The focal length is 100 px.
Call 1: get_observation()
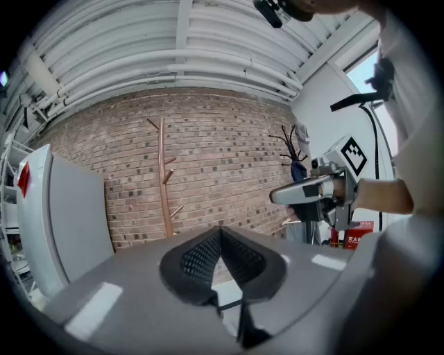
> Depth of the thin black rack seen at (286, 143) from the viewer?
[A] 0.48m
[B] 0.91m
B
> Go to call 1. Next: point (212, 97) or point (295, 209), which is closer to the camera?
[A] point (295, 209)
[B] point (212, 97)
A
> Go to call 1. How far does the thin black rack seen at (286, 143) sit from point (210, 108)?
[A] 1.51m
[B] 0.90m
B
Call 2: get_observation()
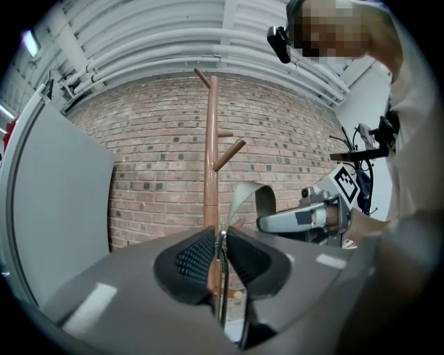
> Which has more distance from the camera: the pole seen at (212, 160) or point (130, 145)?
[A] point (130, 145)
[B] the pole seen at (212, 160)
A
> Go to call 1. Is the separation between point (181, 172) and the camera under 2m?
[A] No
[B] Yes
B
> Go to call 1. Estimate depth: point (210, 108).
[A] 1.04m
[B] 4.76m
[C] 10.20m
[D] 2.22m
A
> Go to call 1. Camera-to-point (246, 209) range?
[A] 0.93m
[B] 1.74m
A
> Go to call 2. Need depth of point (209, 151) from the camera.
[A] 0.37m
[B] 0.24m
B
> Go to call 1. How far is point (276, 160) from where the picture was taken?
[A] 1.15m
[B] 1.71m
A
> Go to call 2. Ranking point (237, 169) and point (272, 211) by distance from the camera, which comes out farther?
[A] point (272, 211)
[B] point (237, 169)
B
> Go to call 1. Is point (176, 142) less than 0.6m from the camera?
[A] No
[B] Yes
A
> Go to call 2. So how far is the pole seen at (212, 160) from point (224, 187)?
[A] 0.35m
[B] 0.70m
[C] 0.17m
A
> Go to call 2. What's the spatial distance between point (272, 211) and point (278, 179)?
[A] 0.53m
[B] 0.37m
A
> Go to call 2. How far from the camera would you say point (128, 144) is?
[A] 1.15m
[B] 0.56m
B
